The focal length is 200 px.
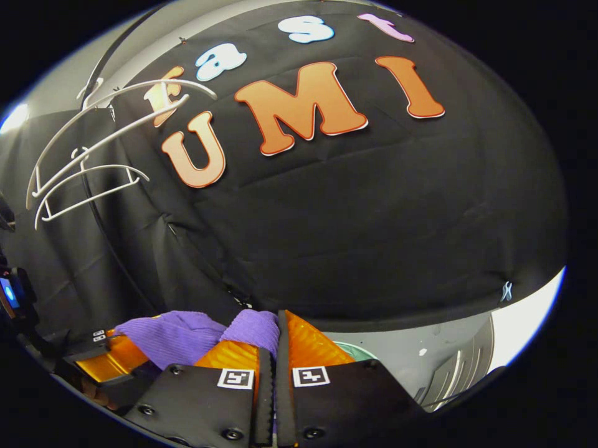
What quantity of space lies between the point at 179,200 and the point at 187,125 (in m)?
0.413

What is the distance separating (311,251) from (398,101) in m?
0.732

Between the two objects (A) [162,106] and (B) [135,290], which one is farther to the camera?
(B) [135,290]

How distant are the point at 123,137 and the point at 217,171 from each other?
742 millimetres

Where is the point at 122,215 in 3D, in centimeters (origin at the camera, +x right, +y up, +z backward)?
(-83.5, 5.4, -67.7)

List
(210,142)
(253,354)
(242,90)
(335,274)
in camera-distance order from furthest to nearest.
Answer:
1. (335,274)
2. (210,142)
3. (242,90)
4. (253,354)

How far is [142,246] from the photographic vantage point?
2.413 ft

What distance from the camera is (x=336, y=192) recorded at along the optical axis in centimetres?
67.1

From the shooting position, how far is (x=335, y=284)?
0.878 metres

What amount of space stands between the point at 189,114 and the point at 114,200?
58.1 centimetres

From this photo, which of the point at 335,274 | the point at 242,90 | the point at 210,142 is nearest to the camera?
the point at 242,90

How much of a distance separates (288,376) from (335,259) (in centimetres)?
76.7

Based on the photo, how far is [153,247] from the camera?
773 millimetres

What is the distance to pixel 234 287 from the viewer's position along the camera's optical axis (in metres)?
1.054

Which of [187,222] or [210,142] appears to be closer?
[210,142]

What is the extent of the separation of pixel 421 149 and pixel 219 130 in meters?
0.717

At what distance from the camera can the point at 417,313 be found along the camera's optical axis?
0.880 m

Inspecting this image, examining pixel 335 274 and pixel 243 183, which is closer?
pixel 243 183

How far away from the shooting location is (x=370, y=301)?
0.888 m

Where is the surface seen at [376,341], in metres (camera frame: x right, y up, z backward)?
(0.510, -0.796, -0.959)

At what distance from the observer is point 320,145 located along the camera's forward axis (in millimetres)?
601

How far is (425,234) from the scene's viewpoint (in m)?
0.665

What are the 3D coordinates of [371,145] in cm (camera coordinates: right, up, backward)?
(24.2, 28.4, -57.0)
